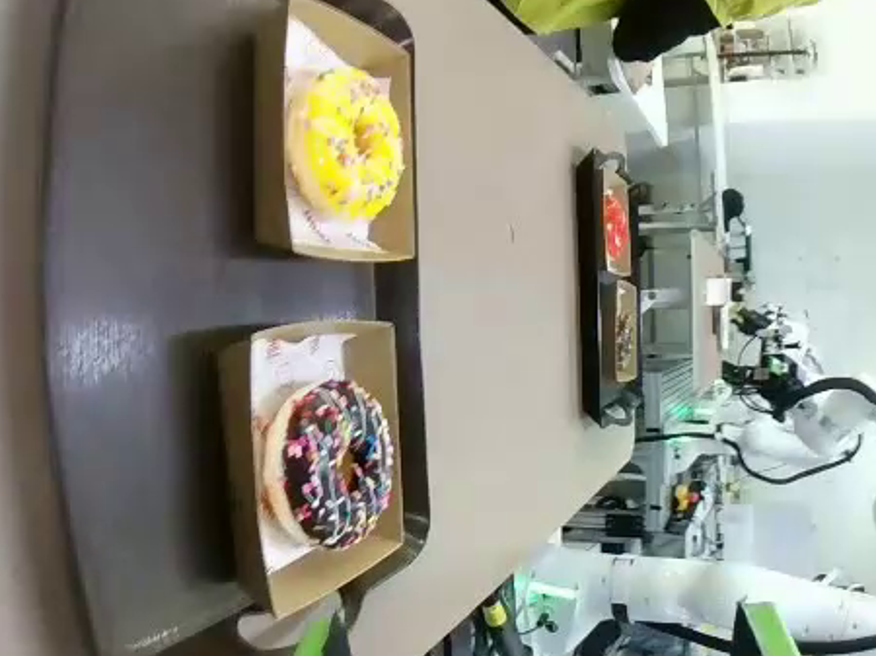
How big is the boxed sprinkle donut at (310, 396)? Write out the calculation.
Physical size ≈ 15.1 cm
Edge pixels: (305, 323), (324, 597)
Size in pixels = sqrt((324 - 305)^2 + (597 - 323)^2) = 275 px
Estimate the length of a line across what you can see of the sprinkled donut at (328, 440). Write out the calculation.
Physical size ≈ 8.9 cm
Edge pixels: (328, 382), (328, 547)
Size in pixels = 547 - 382 = 165 px
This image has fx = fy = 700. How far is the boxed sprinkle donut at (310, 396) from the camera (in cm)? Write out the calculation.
Distance from the camera = focal length * physical size / size in pixels = 700 * 15.1 / 275 = 38.4 cm
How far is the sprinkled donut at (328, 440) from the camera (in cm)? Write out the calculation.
Distance from the camera = focal length * physical size / size in pixels = 700 * 8.9 / 165 = 37.8 cm
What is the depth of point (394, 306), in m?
0.47
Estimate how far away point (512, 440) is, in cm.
71.3
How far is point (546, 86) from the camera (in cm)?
80.2
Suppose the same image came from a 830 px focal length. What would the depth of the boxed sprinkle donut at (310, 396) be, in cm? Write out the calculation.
Distance from the camera = focal length * physical size / size in pixels = 830 * 15.1 / 275 = 45.6 cm
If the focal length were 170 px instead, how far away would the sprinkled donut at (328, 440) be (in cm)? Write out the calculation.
Distance from the camera = focal length * physical size / size in pixels = 170 * 8.9 / 165 = 9.2 cm
